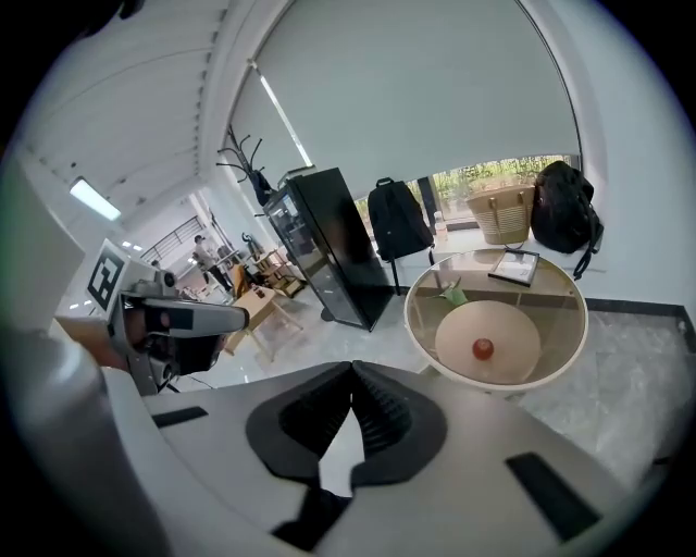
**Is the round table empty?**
No, it has things on it.

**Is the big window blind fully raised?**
No, it is lowered most of the way, leaving a gap at the bottom.

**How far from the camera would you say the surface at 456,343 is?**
47.1 cm

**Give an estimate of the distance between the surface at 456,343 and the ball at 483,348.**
12.3 cm

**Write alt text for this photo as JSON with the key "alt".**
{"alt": "Fisheye view past a gripper toward a round glass table, a black cabinet and bags by a window in a bright room"}

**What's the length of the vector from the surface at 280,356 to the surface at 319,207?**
141.3 cm

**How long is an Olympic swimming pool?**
An Olympic swimming pool is 50 metres long.

